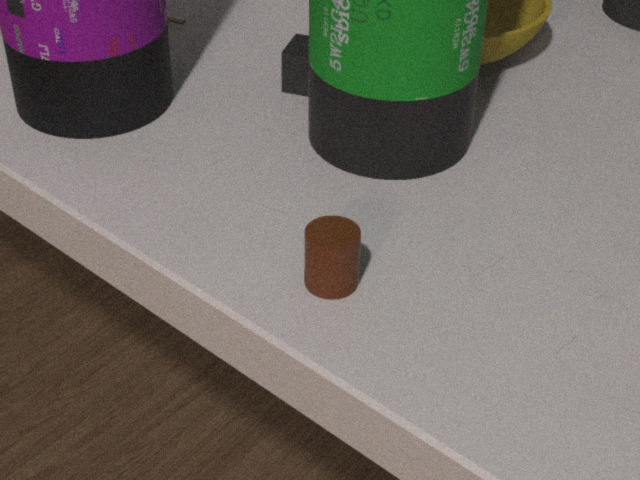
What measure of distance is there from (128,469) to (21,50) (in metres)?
0.91

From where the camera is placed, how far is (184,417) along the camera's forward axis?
4.373 ft

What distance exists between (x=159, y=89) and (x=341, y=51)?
10.4 centimetres

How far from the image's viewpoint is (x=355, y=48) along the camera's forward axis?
40.8 centimetres

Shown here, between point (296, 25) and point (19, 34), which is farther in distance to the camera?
point (296, 25)

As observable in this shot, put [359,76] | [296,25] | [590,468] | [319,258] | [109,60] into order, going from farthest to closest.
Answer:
[296,25]
[109,60]
[359,76]
[319,258]
[590,468]

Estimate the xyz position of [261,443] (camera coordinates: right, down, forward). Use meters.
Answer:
(-0.076, 0.263, 1.300)

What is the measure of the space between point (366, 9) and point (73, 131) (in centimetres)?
15.3

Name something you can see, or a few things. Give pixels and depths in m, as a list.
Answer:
- cylinder (332, 257): 0.367 m

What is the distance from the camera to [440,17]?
397mm

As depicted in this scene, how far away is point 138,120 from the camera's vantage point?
0.47 metres

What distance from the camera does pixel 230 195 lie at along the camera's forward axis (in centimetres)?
43.2

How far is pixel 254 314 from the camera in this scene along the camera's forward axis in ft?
1.22

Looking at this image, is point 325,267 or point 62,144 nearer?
point 325,267

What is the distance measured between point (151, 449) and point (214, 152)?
903 mm

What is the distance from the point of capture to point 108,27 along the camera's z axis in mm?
435

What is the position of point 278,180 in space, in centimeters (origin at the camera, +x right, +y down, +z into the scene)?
(-1.8, -2.6, 44.1)

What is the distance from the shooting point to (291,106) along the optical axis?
0.49 m
